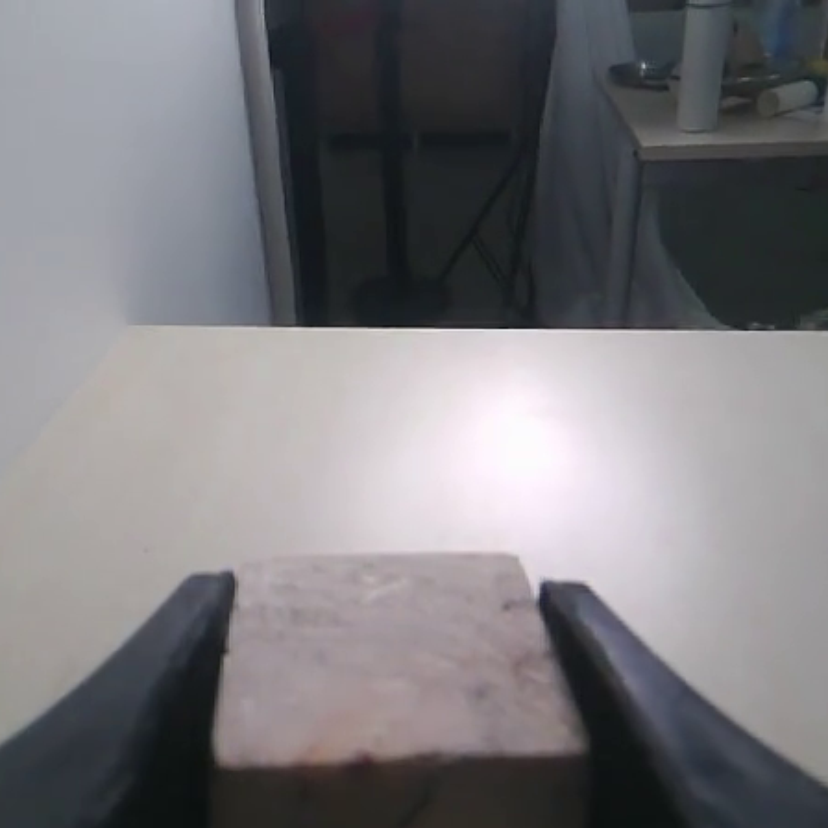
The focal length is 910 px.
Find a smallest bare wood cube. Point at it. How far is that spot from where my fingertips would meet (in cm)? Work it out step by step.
Where the fingertips would meet: at (399, 645), depth ≈ 12.0 cm
Smallest bare wood cube: at (400, 747), depth ≈ 8.1 cm
Ahead = object depth - fingertip depth = 8.1 - 12.0 = -3.9 cm
Right of the fingertips ≈ 0.0 cm
Down from the fingertips ≈ -0.1 cm
Total distance = √(ahead² + right² + down²) = √((-3.9)² + 0.0² + (-0.1)²) = 3.9 cm
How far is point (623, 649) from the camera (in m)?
0.095
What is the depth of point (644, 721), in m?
0.082
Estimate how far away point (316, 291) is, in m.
1.954
